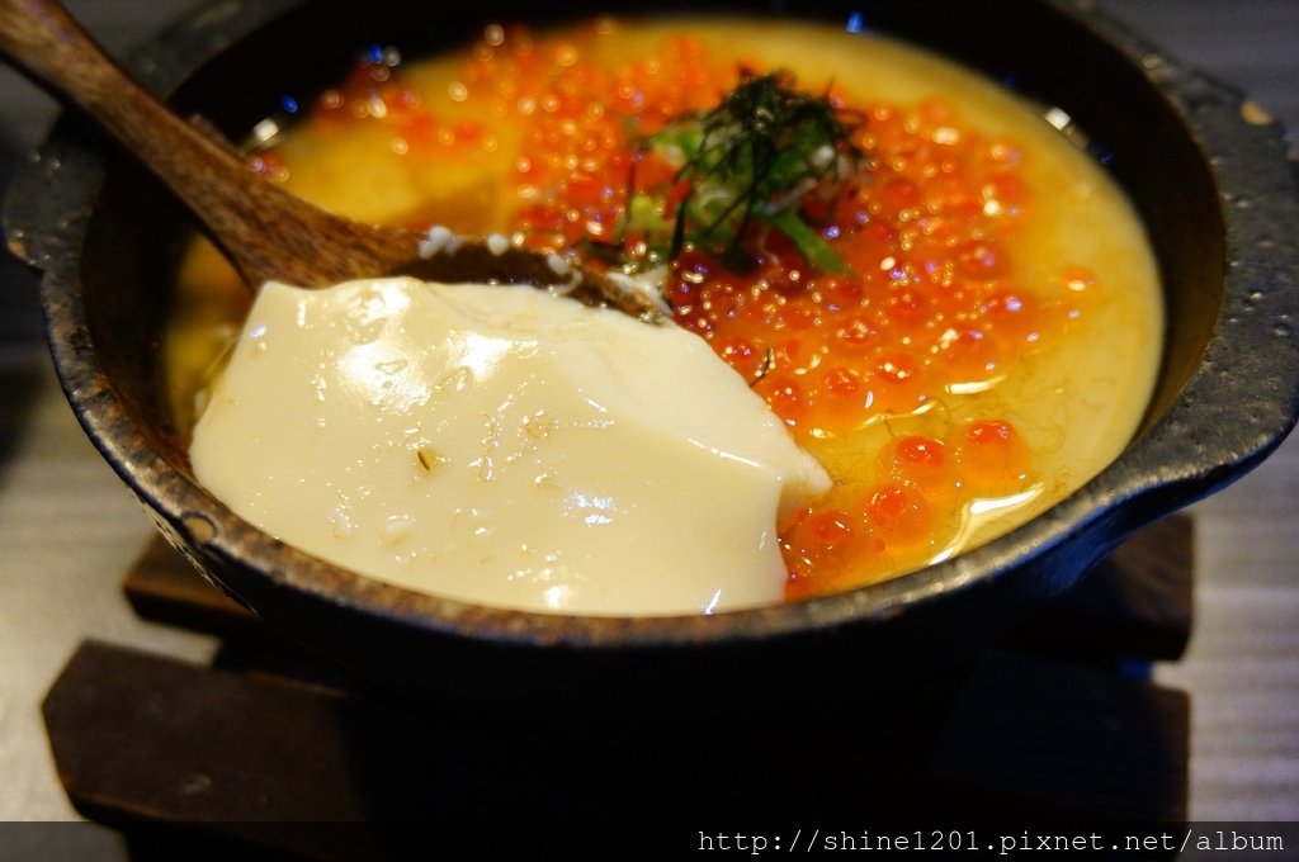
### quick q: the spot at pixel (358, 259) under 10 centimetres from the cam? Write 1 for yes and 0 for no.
0

